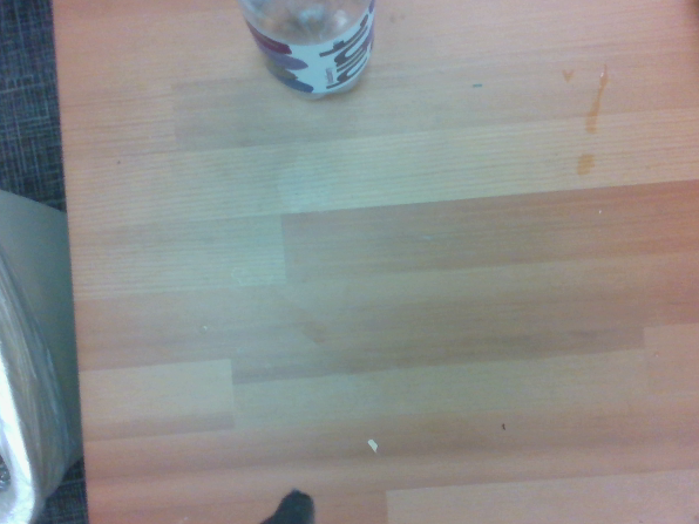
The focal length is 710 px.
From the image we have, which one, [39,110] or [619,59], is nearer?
[619,59]

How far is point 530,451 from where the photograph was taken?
438 millimetres

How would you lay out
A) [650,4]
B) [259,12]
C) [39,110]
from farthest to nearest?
1. [39,110]
2. [650,4]
3. [259,12]

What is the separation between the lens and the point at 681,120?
43.6 centimetres

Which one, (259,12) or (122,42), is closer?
(259,12)

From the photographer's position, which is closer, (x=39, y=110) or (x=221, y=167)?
(x=221, y=167)

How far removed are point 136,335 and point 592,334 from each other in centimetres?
27.9

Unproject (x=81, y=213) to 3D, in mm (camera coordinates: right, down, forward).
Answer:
(-165, -30, 439)

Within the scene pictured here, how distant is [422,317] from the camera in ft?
1.44

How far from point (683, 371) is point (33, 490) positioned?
18.85 inches

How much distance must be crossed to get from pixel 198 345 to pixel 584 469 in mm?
246

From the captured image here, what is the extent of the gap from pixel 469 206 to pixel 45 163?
2.254 ft

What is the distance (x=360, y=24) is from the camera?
33.5cm

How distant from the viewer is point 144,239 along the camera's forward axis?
0.44 m

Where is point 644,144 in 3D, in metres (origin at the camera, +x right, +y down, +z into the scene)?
(0.179, -0.071, 0.436)

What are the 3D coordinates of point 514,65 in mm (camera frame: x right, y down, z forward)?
(101, -121, 436)

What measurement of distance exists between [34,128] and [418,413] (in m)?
0.71

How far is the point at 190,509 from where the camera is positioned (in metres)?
0.44

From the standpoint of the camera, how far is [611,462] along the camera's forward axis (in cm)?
43.8

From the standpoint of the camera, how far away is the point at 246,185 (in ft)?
1.44

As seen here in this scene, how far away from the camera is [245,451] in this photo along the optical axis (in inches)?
17.32

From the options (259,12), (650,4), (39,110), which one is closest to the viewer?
(259,12)

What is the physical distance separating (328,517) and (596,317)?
20.4 centimetres
